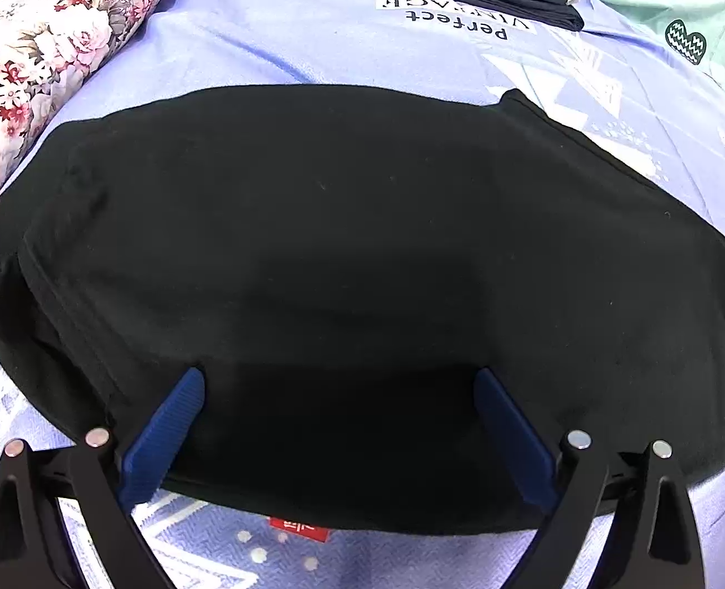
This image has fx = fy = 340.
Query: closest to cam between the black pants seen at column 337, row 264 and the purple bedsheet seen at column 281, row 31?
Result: black pants
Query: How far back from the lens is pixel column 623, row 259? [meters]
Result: 0.148
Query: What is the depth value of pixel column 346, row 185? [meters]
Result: 0.137
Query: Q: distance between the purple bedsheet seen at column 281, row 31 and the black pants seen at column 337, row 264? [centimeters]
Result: 23.6
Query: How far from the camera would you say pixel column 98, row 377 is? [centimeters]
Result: 10.1
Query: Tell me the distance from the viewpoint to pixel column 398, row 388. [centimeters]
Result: 11.6
